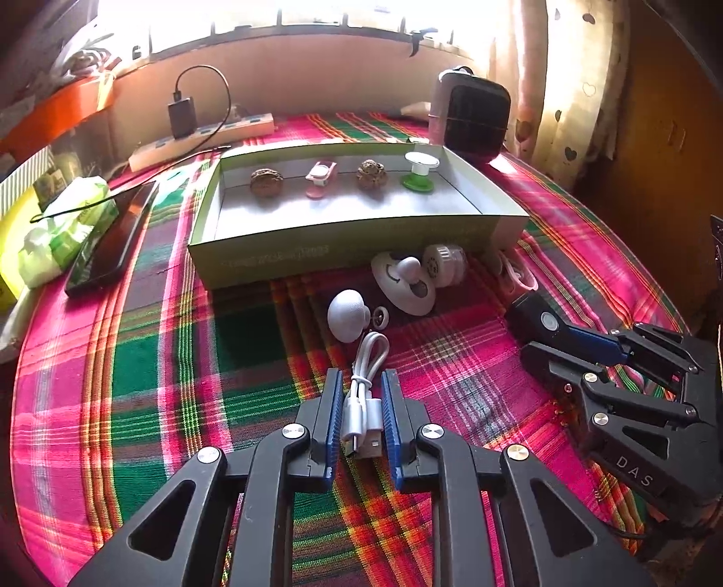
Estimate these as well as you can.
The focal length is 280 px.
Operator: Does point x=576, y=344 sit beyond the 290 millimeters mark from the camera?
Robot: Nope.
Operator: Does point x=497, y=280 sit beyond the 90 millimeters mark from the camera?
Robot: Yep.
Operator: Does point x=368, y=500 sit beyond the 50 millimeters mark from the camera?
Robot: Yep.
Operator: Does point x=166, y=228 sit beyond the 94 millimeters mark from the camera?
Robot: Yep.
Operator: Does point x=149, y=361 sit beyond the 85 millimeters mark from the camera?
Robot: Yep.
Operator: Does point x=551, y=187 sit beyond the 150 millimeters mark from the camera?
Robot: Yep.
